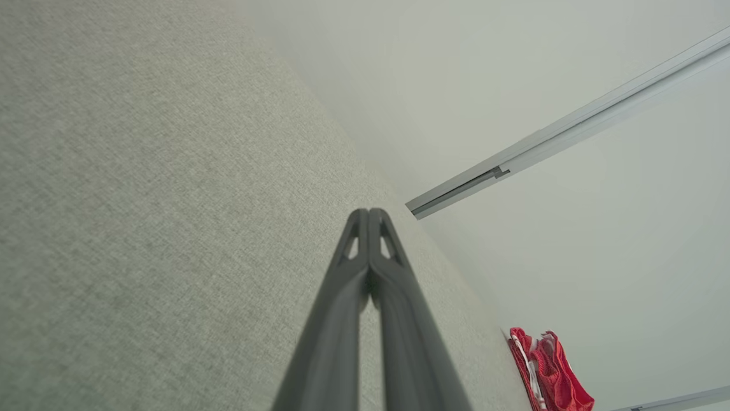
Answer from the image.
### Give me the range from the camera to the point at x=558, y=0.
~535 mm

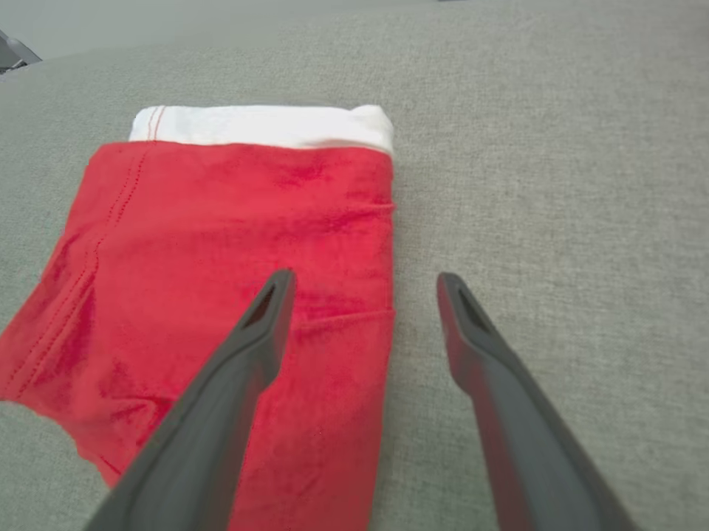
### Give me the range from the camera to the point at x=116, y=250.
~155 mm

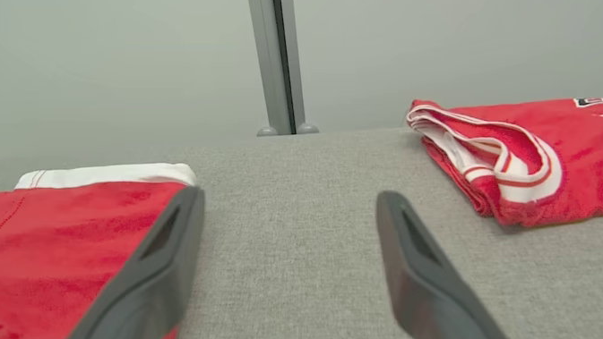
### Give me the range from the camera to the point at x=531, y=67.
~688 mm

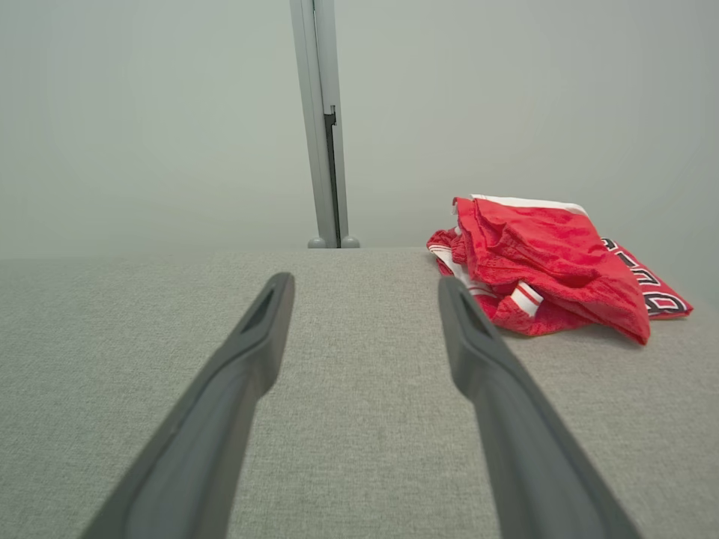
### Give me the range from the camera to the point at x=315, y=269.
~431 mm

